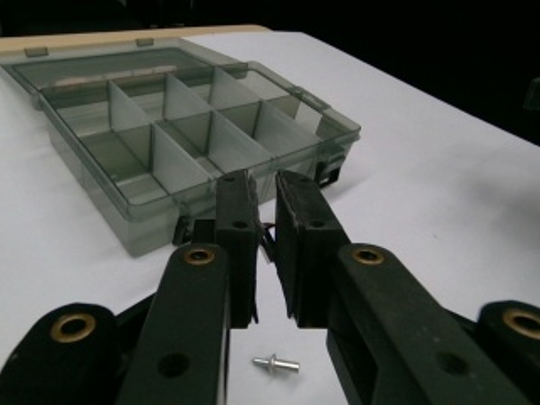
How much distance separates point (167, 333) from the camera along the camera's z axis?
5.4cm

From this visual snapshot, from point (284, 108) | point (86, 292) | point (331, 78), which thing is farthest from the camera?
point (331, 78)

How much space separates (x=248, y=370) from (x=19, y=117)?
0.832 feet

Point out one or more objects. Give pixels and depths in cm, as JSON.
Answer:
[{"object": "screw", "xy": [277, 365], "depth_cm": 17.0}]

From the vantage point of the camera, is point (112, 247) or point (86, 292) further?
point (112, 247)

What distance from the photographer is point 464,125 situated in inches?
18.37

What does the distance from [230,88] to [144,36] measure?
0.895 ft

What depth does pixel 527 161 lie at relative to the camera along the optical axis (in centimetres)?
42.7

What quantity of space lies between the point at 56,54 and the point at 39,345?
1.241ft

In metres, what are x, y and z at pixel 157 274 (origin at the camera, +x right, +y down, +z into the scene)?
(-0.061, 0.039, 0.194)

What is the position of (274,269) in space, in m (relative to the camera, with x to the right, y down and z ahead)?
(0.002, 0.039, 0.217)

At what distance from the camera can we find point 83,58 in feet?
1.151

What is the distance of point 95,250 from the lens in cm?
19.4

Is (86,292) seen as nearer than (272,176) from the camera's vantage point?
Yes

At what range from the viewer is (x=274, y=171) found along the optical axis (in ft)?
0.775

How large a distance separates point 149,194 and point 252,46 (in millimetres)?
347

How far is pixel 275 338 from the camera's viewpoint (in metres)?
0.184

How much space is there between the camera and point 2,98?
27.9cm
